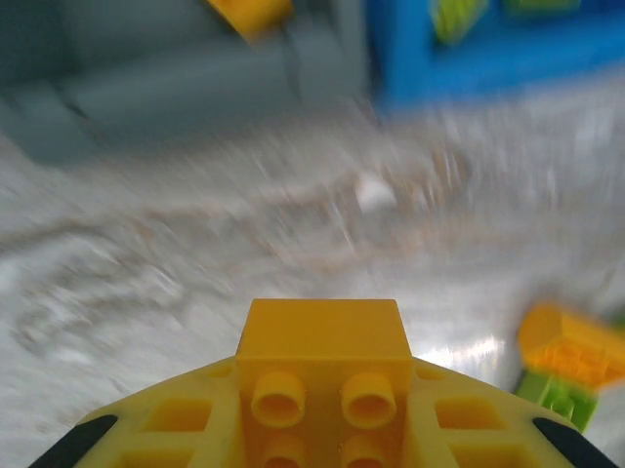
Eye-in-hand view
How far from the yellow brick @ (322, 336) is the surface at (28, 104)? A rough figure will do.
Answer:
152 mm.
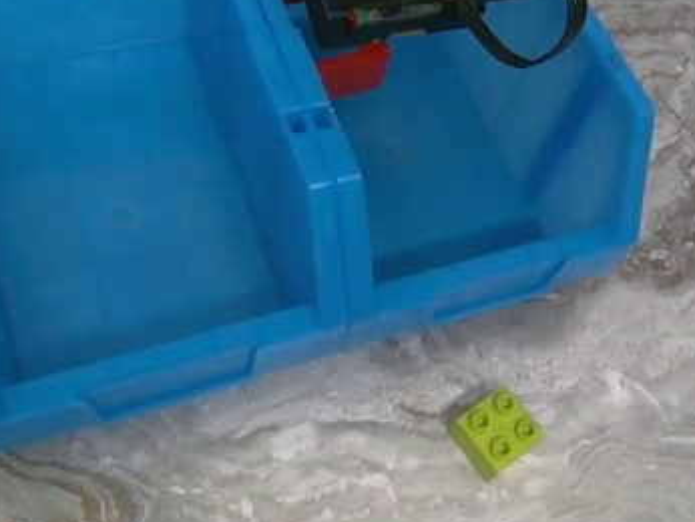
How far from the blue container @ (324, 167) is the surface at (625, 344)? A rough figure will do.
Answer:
207 mm.
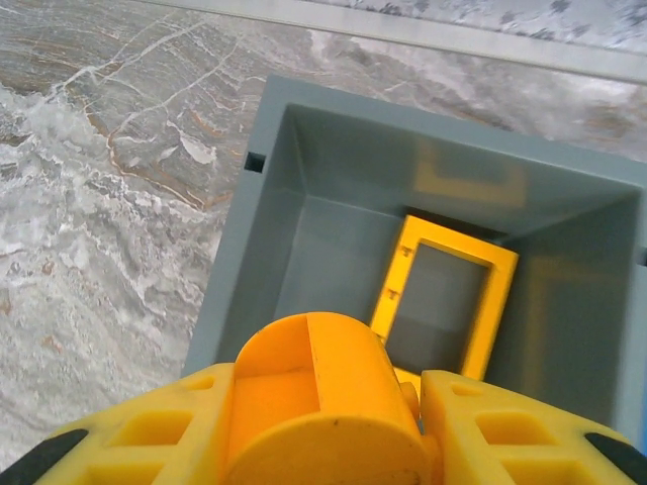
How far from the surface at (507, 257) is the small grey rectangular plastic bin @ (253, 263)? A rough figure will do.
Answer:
141 mm.
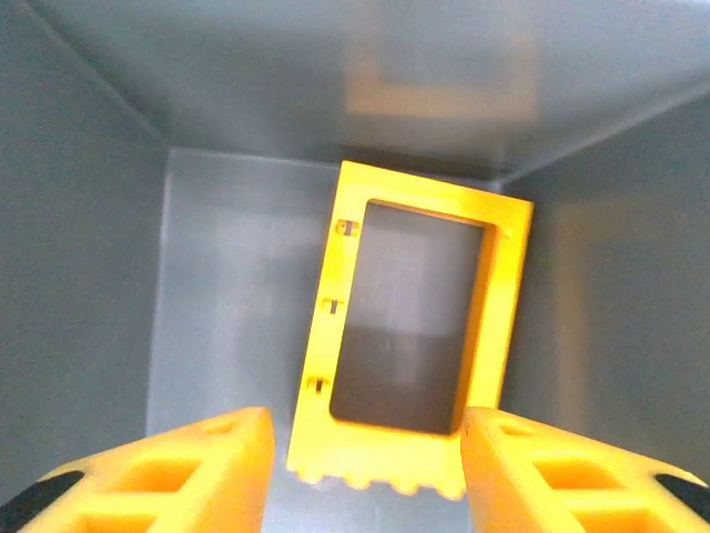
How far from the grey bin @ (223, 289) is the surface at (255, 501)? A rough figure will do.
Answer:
91 mm.
